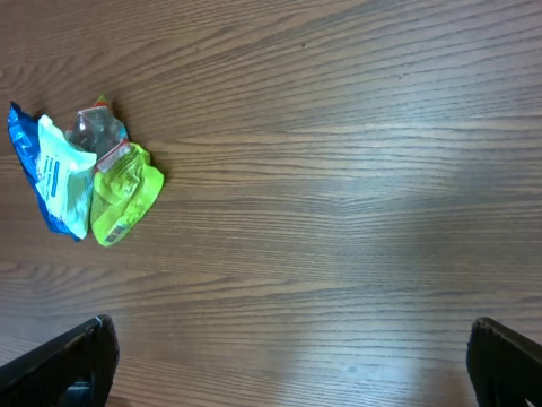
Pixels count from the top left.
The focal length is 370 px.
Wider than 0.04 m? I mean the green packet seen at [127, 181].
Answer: yes
